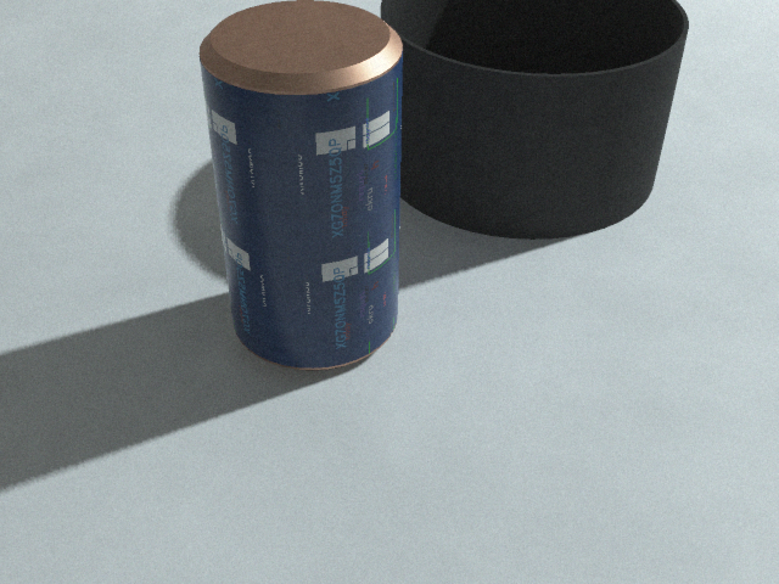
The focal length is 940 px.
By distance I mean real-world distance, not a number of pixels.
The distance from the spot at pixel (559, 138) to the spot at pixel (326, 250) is 5.1 in.
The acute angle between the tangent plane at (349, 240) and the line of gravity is 0°.
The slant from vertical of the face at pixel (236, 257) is 0°.
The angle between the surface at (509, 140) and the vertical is 0°.
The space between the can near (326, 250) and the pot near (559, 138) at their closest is 2.2 in.
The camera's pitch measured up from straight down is 51°.
